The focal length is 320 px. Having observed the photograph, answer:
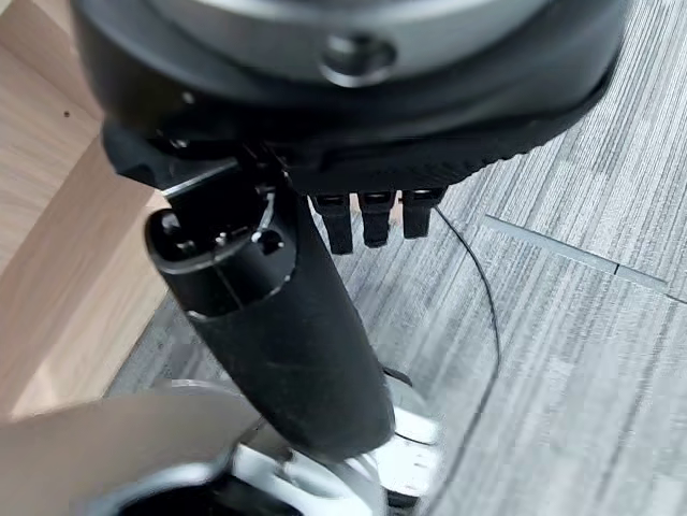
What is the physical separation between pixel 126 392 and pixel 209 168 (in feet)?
2.43

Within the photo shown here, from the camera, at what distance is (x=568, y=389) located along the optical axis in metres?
0.50

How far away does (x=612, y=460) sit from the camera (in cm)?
47.0

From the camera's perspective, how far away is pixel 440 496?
0.50 meters

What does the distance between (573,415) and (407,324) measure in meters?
0.28

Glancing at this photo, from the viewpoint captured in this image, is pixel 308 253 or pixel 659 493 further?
pixel 659 493

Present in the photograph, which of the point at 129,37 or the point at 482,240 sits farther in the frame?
the point at 482,240

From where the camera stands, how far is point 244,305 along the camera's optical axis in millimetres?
66

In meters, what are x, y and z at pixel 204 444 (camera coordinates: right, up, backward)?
(-0.062, -0.079, -0.145)

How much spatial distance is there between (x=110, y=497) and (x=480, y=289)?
55.1cm

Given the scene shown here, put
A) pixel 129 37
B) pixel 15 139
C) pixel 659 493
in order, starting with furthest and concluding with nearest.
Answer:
1. pixel 15 139
2. pixel 659 493
3. pixel 129 37

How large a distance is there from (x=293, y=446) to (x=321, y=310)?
5.2 cm

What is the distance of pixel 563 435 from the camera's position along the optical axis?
1.603 ft

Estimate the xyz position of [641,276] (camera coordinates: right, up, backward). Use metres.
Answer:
(0.481, -0.013, -0.520)

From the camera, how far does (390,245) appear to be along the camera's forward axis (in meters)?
0.61

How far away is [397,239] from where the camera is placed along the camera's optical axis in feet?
1.99

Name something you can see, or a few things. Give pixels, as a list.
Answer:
- carpet (581, 323)

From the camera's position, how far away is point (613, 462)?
469 millimetres
